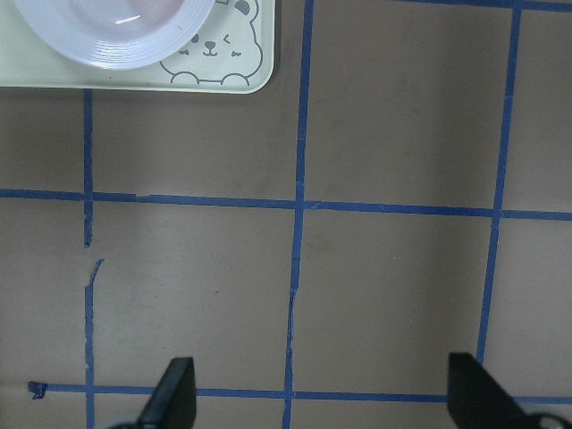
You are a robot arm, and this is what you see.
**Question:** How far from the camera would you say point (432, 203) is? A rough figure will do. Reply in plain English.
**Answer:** Point (432, 203) appears at a camera distance of 0.49m.

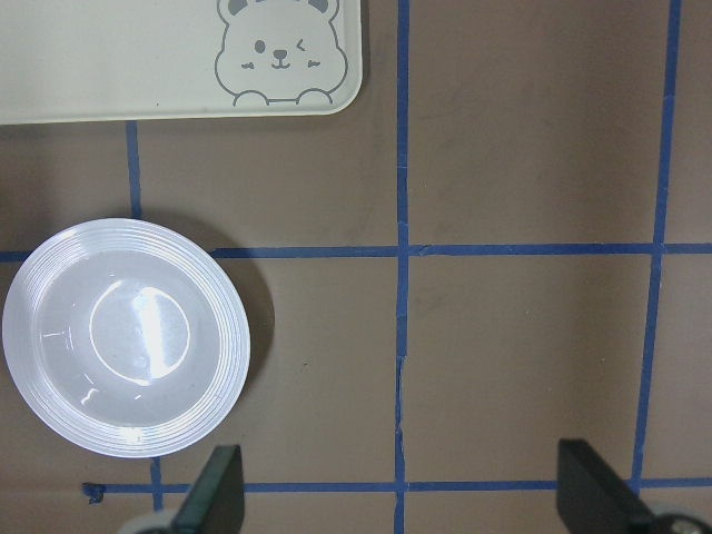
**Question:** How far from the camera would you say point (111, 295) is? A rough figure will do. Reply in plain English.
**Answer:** Point (111, 295) appears at a camera distance of 0.48m.

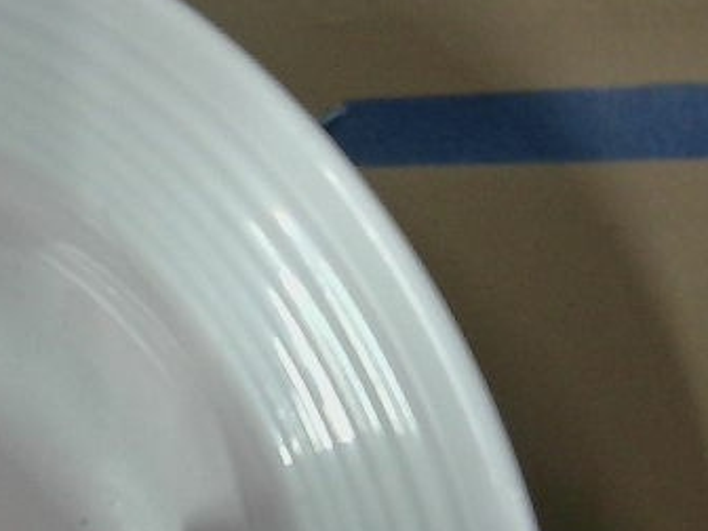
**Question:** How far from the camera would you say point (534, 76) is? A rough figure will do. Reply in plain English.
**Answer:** Point (534, 76) appears at a camera distance of 0.13m.

